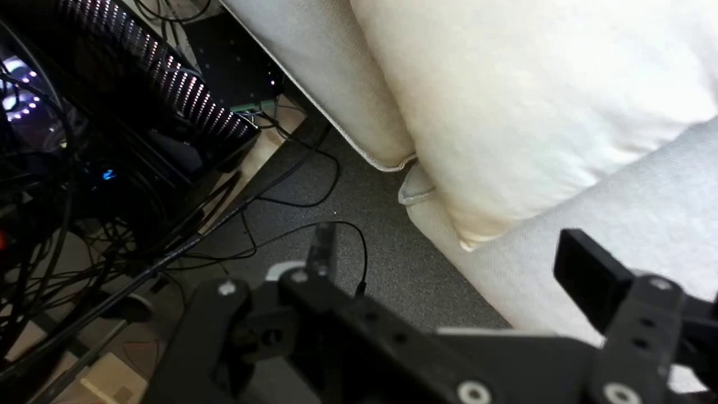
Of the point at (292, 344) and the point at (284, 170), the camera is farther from the point at (284, 170).
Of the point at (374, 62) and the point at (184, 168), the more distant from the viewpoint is the point at (184, 168).
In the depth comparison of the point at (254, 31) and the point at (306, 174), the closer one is the point at (254, 31).
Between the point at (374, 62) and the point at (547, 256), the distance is 206 mm.
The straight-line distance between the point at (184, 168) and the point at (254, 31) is 478 mm.
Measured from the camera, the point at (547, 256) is 296 mm away.
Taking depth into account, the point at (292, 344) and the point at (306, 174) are 957 mm apart.
